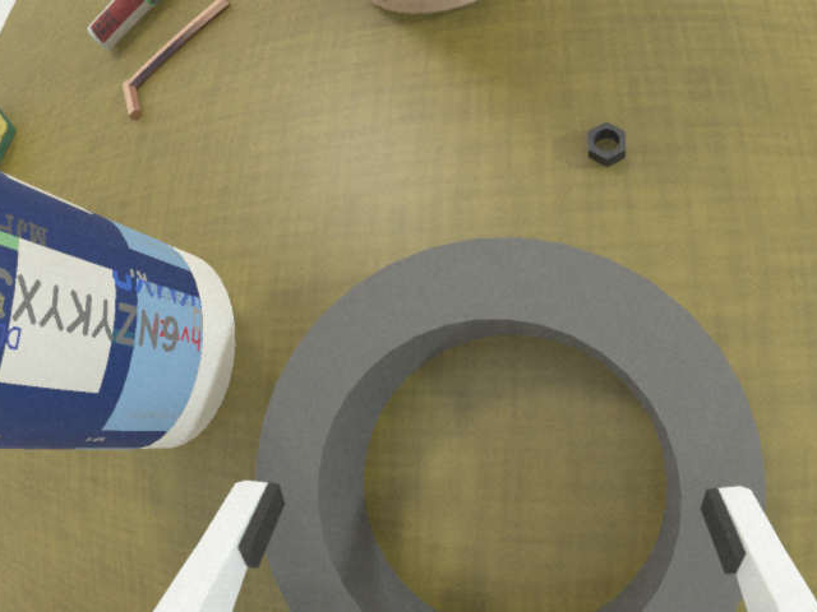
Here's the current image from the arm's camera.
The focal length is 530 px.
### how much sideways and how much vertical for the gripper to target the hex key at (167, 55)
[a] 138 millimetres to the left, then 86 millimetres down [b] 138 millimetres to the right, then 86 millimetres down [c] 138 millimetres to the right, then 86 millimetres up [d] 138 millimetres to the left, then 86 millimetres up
[d]

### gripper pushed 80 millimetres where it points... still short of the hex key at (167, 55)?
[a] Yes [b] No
[a]

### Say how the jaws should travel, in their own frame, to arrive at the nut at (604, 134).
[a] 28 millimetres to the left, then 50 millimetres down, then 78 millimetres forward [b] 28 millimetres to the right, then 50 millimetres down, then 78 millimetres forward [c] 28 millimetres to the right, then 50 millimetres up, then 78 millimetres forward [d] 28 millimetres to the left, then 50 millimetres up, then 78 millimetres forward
[c]

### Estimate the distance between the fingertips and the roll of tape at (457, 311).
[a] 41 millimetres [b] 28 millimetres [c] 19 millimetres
[a]

